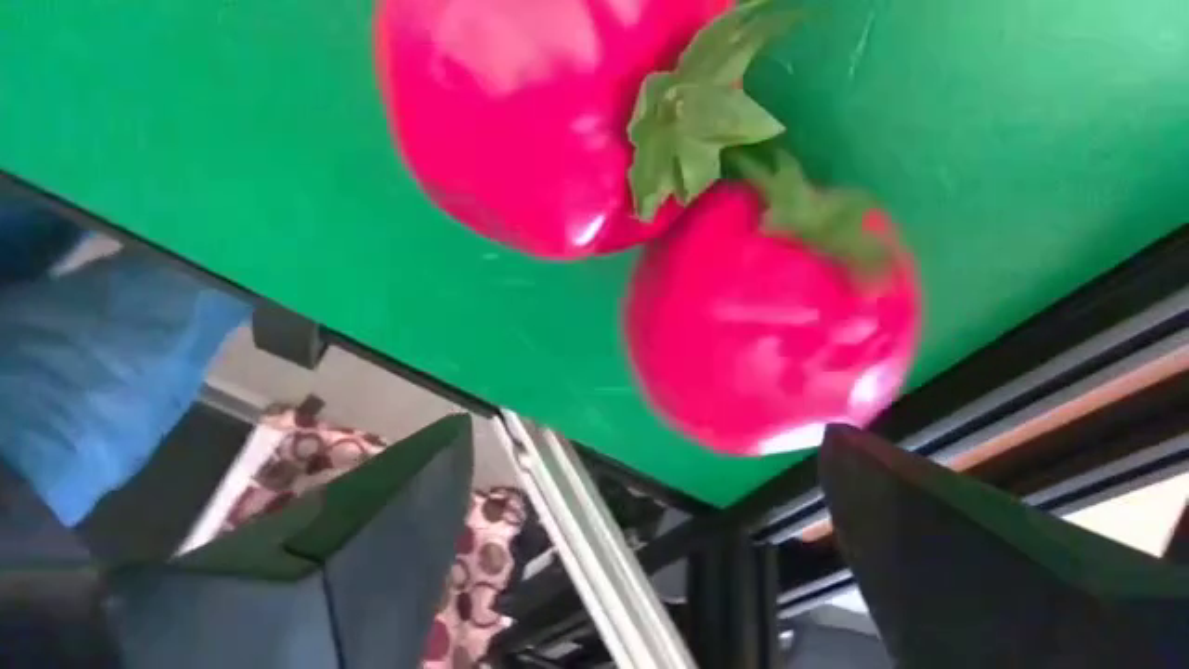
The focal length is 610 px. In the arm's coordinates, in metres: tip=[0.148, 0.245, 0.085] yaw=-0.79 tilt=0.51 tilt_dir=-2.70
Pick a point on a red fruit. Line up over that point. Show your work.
Red fruit: pixel (770, 342)
Where the gripper would land: (667, 340)
Error right in the picture ≈ 0.019 m
Error up in the picture ≈ 0.006 m
Picture right, in the arm's axes = (cos(yaw), sin(yaw)) = (cos(-0.79), sin(-0.79)) = (0.704, -0.710)
Picture up, in the arm's axes = (-sin(yaw), cos(yaw)) = (0.710, 0.704)
Move = error right × picture right + error up × picture up = 0.019 × (0.704, -0.710) + 0.006 × (0.710, 0.704) = (0.018, -0.009) m
New position = tip + move = (0.148, 0.245) + (0.018, -0.009) = (0.166, 0.236) m
Distance to move = √(0.018² + (-0.009)²) = 0.02012 m
Already lined up (within 0.02 m)? 0.02012 ≥ 0.02, so no
